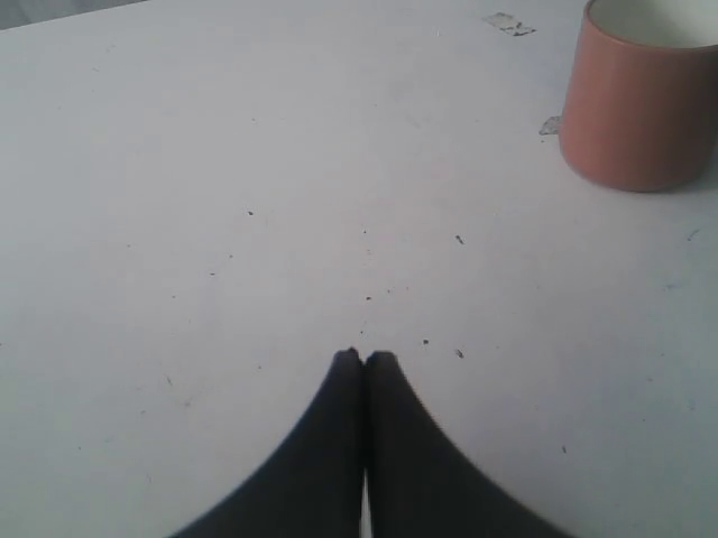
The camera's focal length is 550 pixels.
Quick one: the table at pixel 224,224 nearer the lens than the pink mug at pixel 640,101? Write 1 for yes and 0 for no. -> 0
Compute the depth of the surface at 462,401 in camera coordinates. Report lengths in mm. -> 235 mm.
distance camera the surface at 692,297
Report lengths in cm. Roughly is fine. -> 26 cm.
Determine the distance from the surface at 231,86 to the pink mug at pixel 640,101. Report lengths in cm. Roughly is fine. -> 31 cm.
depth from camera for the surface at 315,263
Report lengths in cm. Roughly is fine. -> 30 cm.
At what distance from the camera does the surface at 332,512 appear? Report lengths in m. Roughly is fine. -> 0.06 m.
